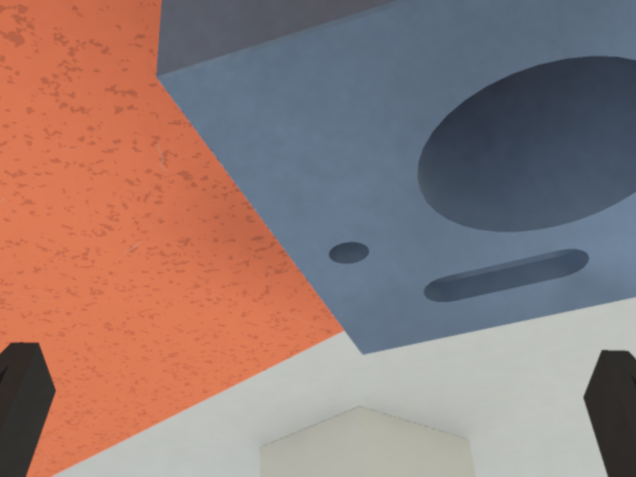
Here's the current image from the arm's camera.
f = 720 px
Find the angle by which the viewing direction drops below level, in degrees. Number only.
33
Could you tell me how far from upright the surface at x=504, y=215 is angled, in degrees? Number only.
0
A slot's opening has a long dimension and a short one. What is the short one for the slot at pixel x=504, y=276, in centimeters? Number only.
1.2
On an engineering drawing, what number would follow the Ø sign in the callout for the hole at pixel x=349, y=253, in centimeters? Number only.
0.8
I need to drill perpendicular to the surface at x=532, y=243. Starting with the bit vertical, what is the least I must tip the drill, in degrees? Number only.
0
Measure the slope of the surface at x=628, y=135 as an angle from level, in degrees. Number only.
90
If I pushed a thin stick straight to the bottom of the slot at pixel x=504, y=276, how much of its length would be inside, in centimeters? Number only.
0.5
